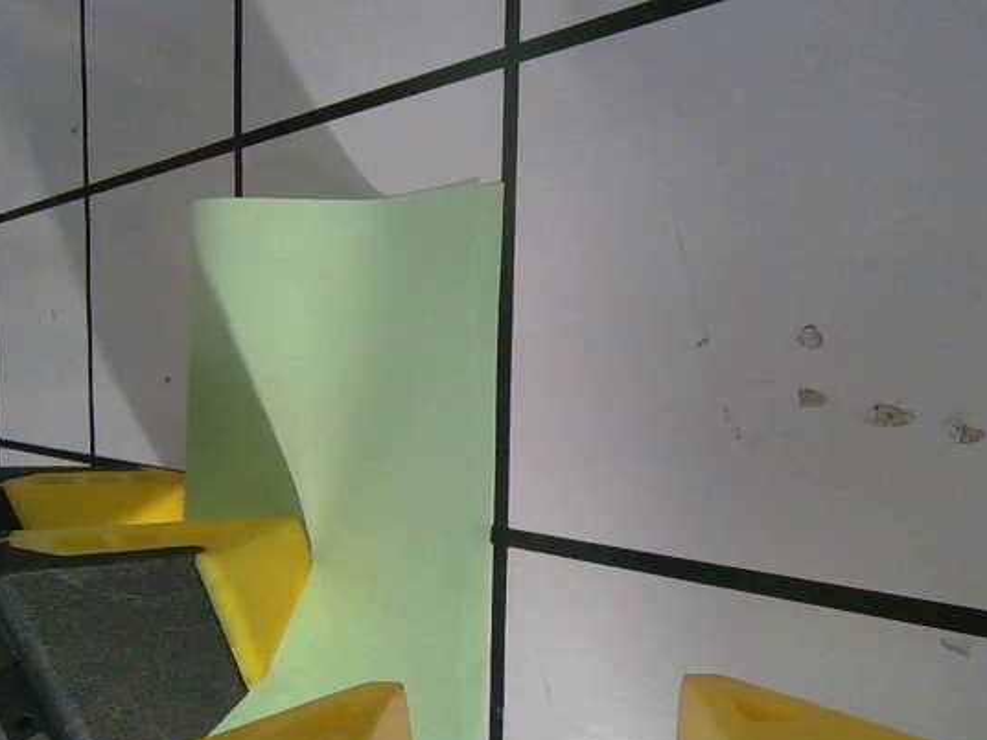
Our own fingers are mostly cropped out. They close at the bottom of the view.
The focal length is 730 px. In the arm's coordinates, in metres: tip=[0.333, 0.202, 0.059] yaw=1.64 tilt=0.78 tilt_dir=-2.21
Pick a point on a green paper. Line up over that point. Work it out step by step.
Green paper: at (343, 372)
Going straight down, the gripper lands at: (697, 639)
Error right in the image ≈ -0.093 m
Error up in the image ≈ 0.056 m
Image right, in the arm's axes = (cos(yaw), sin(yaw)) = (cos(1.64), sin(1.64)) = (-0.069, 0.998)
Image up, in the arm's axes = (-sin(yaw), cos(yaw)) = (-0.998, -0.069)
Move = error right × image right + error up × image up = -0.093 × (-0.069, 0.998) + 0.056 × (-0.998, -0.069) = (-0.049, -0.097) m
Target = tip + move = (0.333, 0.202) + (-0.049, -0.097) = (0.284, 0.105) m
Distance to move = √((-0.049)² + (-0.097)²) = 0.109 m
Already lined up (within 0.02 m)? 0.109 ≥ 0.02, so no
